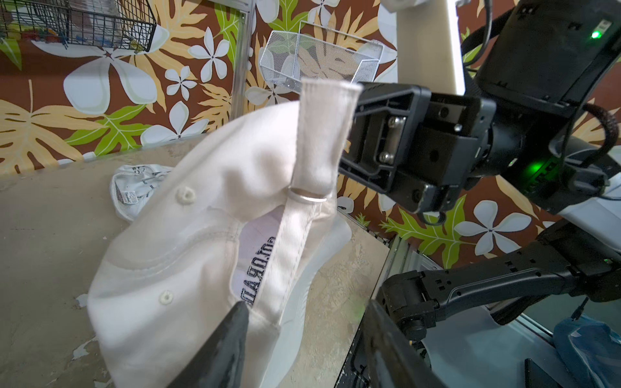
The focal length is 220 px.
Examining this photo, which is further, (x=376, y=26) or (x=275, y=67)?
(x=275, y=67)

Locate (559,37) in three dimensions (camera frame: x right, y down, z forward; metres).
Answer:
(0.155, -0.089, 0.134)

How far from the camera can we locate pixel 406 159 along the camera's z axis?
0.143 m

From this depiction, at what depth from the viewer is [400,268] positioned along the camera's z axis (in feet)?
1.954

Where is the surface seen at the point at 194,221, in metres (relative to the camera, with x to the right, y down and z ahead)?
(-0.065, 0.016, 0.124)

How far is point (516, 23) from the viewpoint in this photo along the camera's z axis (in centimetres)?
15.1

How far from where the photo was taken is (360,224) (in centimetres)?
75.6

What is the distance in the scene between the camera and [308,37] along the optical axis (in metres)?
0.623

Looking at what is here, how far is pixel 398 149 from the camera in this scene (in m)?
0.137

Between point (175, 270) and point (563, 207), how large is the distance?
29.2 cm

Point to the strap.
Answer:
[289,248]

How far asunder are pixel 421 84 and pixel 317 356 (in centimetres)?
41.4

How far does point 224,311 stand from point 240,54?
0.833 metres

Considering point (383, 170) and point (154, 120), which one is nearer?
point (383, 170)

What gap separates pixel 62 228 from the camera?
0.400m

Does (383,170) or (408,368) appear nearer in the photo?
(408,368)

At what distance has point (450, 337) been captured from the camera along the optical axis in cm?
48.6

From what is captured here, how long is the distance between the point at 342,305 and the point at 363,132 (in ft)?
1.346
